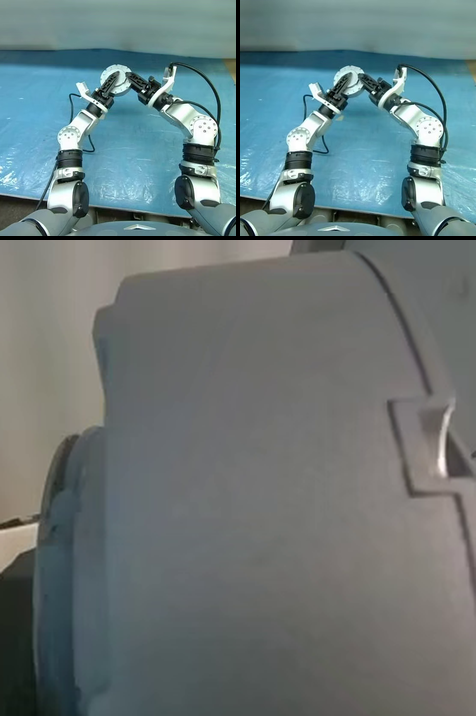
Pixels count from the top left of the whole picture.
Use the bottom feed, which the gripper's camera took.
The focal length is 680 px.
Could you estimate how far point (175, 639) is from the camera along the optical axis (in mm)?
60

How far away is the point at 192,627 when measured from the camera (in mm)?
60

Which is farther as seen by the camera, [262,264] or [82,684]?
[262,264]

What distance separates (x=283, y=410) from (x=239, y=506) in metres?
0.011

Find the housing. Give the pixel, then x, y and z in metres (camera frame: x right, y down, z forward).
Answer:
[288, 590], at (0.005, 0.010, 0.062)

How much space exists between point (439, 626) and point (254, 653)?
17 millimetres

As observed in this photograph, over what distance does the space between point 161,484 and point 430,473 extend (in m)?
0.026

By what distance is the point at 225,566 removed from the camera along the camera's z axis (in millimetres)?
62

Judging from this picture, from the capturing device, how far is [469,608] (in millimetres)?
63

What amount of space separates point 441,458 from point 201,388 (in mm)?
24

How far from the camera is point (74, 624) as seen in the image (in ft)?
0.208

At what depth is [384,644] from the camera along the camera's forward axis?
0.061 metres

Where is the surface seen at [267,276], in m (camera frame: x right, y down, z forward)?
(0.003, -0.023, 0.079)

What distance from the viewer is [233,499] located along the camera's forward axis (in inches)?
2.51

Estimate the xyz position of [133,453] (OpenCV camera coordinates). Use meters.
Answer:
(-0.010, -0.002, 0.065)

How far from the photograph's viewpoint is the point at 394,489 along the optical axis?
0.065 metres
